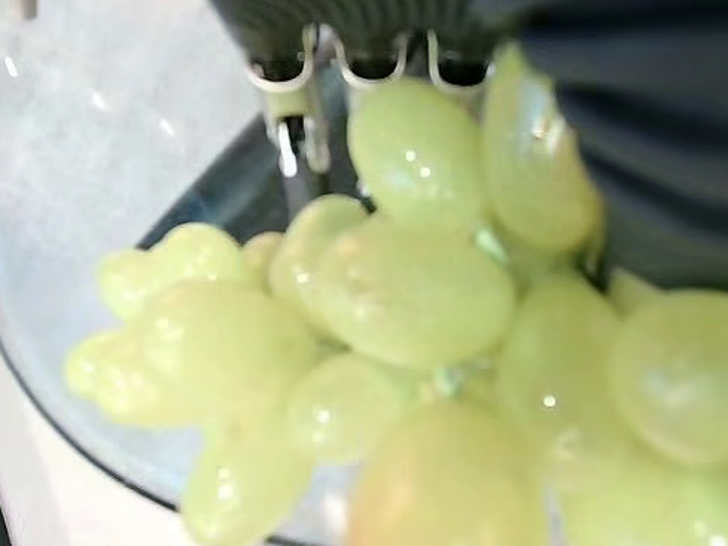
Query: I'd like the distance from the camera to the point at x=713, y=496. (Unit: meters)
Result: About 0.063 m from the camera.
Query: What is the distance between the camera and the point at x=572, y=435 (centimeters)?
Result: Approximately 7.4 cm.
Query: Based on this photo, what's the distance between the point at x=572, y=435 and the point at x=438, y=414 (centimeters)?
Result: My estimate is 2.3 cm.
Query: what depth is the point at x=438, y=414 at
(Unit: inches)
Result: It's about 3.2 in away.
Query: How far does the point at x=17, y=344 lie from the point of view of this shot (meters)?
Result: 0.291 m or so.
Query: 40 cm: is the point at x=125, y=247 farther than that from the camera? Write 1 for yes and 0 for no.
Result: 0
